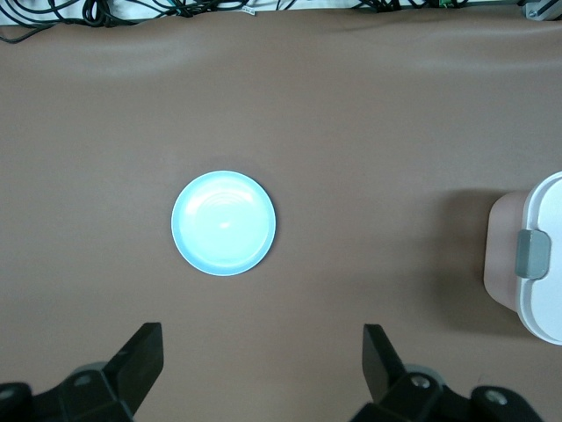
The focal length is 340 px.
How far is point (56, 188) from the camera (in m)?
0.628
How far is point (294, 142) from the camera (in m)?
0.614
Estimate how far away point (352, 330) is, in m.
0.612
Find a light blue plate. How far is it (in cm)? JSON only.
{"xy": [223, 214], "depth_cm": 61.1}
